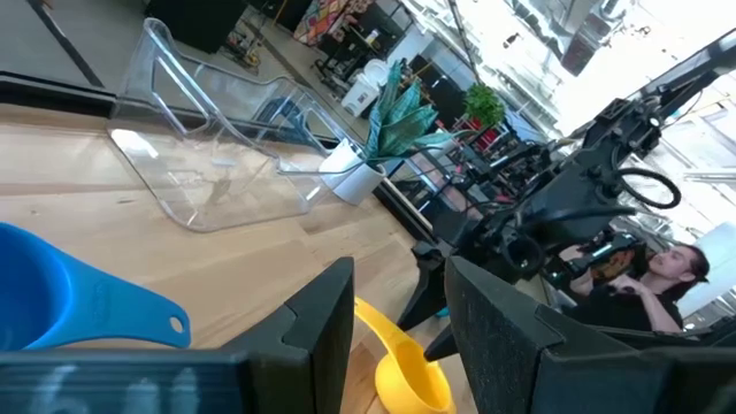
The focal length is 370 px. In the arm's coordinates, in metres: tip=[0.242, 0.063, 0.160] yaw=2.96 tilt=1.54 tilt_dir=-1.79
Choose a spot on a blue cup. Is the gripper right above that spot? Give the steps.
Blue cup: pixel (67, 304)
Spot straight below the gripper: below the picture
Offset right in the picture ≈ -0.081 m
Offset up in the picture ≈ 0.044 m
Picture right, in the arm's axes = (cos(yaw), sin(yaw)) = (cos(2.96), sin(2.96)) = (-0.984, 0.181)
Picture up, in the arm's axes = (-sin(yaw), cos(yaw)) = (-0.181, -0.984)
Move = offset right · picture right + offset up · picture up = -0.081 · (-0.984, 0.181) + 0.044 · (-0.181, -0.984) = (0.072, -0.058) m
Goal = tip + move = (0.242, 0.063) + (0.072, -0.058) = (0.314, 0.005) m
Length of the move = √(0.072² + (-0.058)²) = 0.092 m
Lined up (within 0.02 m)? 0.092 ≥ 0.02, so no
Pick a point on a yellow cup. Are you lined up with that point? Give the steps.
Yellow cup: pixel (412, 385)
Spot straight below the gripper: below the picture
Offset right in the picture ≈ 0.161 m
Offset up in the picture ≈ 0.152 m
Picture right, in the arm's axes = (cos(yaw), sin(yaw)) = (cos(2.96), sin(2.96)) = (-0.984, 0.181)
Picture up, in the arm's axes = (-sin(yaw), cos(yaw)) = (-0.181, -0.984)
Move = offset right · picture right + offset up · picture up = 0.161 · (-0.984, 0.181) + 0.152 · (-0.181, -0.984) = (-0.186, -0.120) m
Goal = tip + move = (0.242, 0.063) + (-0.186, -0.120) = (0.056, -0.057) m
Length of the move = √((-0.186)² + (-0.120)²) = 0.221 m
Lined up (within 0.02 m)? 0.221 ≥ 0.02, so no
